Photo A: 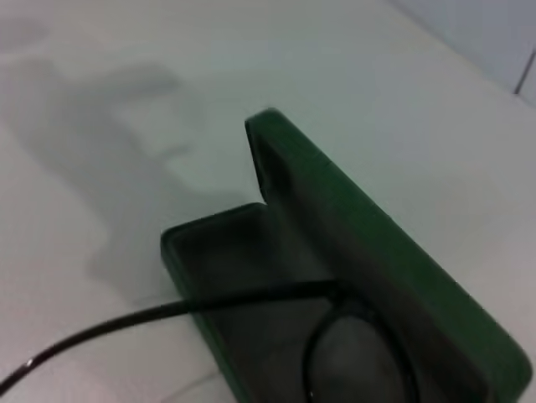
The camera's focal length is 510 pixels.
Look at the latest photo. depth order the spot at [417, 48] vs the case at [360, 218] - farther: the spot at [417, 48]
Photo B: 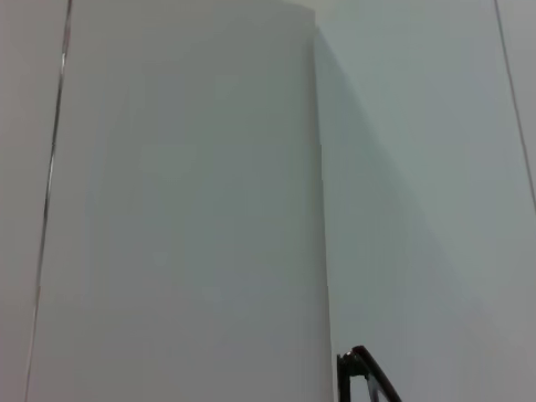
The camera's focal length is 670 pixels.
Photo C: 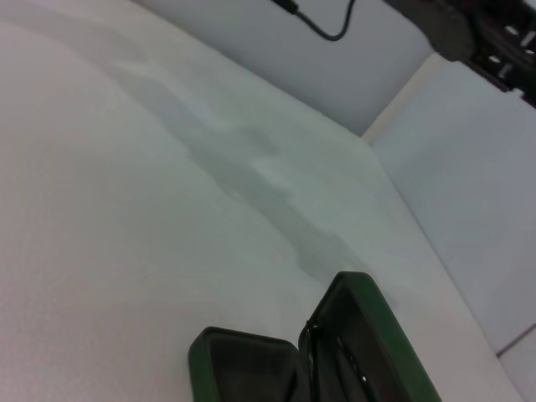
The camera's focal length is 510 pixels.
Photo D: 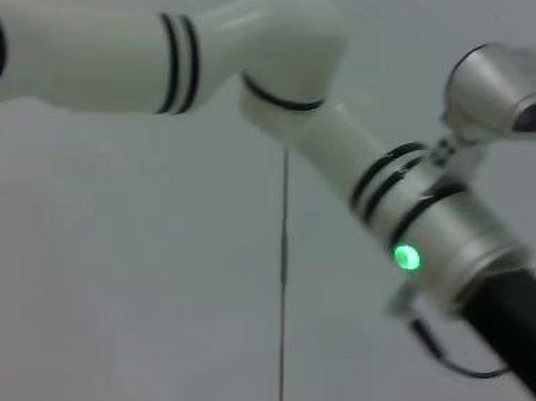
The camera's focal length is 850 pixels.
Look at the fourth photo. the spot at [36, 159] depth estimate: 79 cm
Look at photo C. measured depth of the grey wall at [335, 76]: 70 cm
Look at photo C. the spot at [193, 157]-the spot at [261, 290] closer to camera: the spot at [261, 290]
